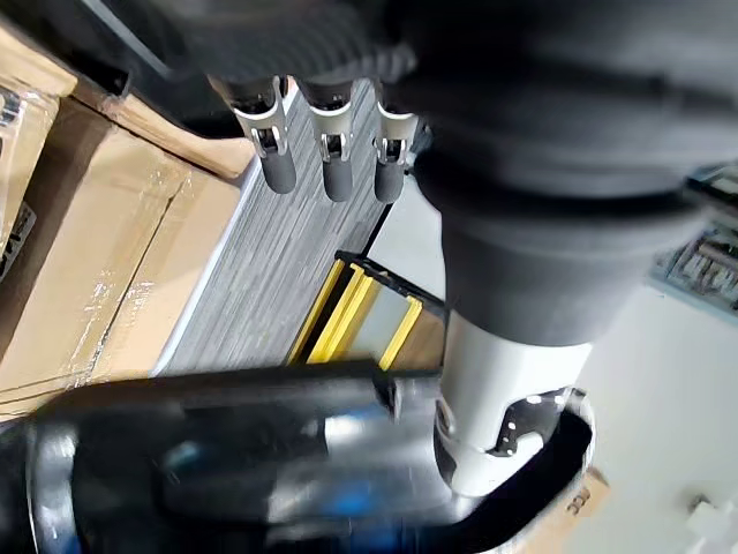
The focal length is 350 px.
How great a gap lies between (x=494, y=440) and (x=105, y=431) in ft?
0.583

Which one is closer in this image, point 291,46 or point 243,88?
point 291,46

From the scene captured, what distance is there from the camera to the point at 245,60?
81 mm

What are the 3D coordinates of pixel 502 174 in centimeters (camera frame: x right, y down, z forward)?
(2.2, -2.0, 6.2)

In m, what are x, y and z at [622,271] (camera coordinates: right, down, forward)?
(0.044, -0.003, 0.062)

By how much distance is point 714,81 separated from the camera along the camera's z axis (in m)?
0.045

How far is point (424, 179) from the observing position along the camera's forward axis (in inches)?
2.93

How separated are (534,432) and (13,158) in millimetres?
293

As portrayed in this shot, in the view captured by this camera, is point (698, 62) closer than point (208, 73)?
Yes

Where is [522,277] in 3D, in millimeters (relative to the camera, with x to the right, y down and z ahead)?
(28, -2, 66)

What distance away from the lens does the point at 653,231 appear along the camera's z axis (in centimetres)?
5.8

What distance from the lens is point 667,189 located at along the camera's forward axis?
0.185ft

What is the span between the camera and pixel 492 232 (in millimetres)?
64

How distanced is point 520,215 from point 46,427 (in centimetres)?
20.9

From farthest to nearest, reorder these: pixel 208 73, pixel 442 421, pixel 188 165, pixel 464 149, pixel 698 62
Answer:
pixel 188 165 > pixel 442 421 > pixel 208 73 > pixel 464 149 > pixel 698 62

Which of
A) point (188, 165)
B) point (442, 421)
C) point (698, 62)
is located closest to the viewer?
point (698, 62)

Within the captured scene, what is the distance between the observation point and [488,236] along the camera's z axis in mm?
65

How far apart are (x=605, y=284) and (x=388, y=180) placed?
0.130m

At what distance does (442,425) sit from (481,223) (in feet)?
0.281

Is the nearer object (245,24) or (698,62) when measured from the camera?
(698,62)

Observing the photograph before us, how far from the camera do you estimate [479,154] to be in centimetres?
6.3

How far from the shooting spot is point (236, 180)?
416 mm
